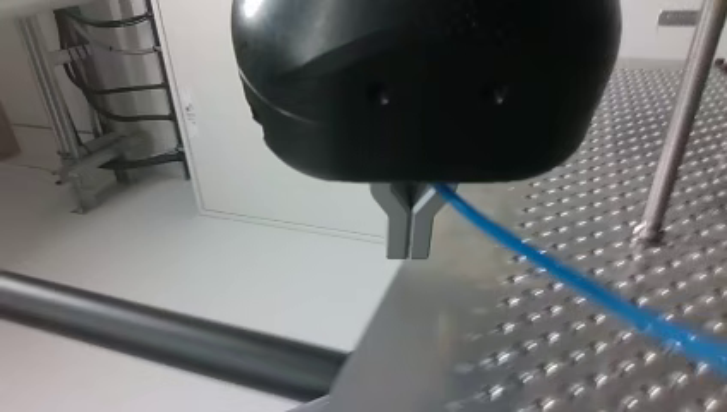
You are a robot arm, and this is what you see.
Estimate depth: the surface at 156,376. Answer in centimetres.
Approximately 114.0 cm

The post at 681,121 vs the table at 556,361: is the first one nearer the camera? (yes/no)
No

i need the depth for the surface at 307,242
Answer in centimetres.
Approximately 159.0 cm

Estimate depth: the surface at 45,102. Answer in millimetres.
Approximately 1625 mm

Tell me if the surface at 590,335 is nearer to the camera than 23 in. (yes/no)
Yes

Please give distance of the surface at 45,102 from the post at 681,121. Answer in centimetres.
Approximately 181.6 cm

